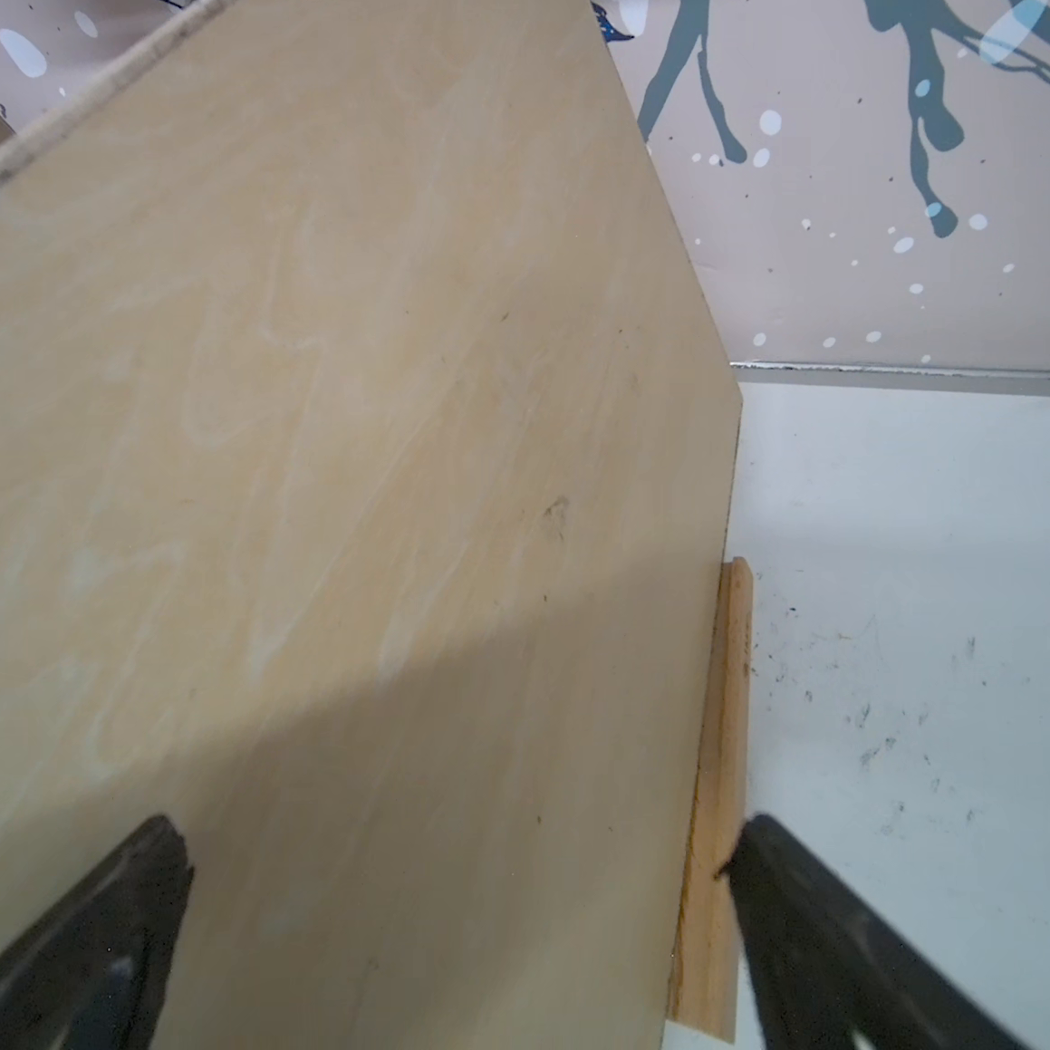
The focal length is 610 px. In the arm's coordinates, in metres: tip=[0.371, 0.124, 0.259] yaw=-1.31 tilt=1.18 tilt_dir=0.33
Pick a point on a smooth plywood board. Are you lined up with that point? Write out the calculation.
Smooth plywood board: at (206, 496)
Where the gripper would land if it went straight down: (514, 932)
Offset right in the image ≈ -0.040 m
Offset up in the image ≈ 0.047 m
Image right, in the arm's axes = (cos(yaw), sin(yaw)) = (cos(-1.31), sin(-1.31)) = (0.258, -0.966)
Image up, in the arm's axes = (-sin(yaw), cos(yaw)) = (0.966, 0.258)
Move = offset right × image right + offset up × image up = -0.040 × (0.258, -0.966) + 0.047 × (0.966, 0.258) = (0.035, 0.051) m
New position = tip + move = (0.371, 0.124) + (0.035, 0.051) = (0.406, 0.175) m
Distance to move = √(0.035² + 0.051²) = 0.062 m
Lined up (within 0.02 m)? 0.062 ≥ 0.02, so no
